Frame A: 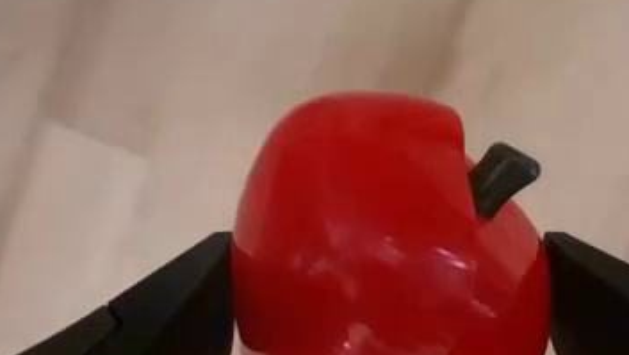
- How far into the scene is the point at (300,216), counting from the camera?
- approximately 89 millimeters
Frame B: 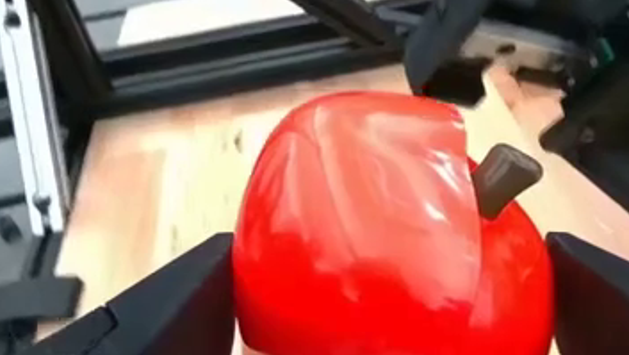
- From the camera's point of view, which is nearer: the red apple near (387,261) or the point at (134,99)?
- the red apple near (387,261)
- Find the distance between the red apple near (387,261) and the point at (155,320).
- approximately 32 millimeters
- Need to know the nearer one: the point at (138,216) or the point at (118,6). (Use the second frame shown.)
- the point at (138,216)
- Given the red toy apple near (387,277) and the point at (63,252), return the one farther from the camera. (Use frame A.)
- the point at (63,252)
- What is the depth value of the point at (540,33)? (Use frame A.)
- approximately 221 millimeters
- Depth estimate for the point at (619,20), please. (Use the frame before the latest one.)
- approximately 220 millimeters
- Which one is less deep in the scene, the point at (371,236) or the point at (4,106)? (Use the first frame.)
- the point at (371,236)
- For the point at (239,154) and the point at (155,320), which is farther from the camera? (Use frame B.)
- the point at (239,154)
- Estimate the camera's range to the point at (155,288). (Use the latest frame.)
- approximately 81 millimeters
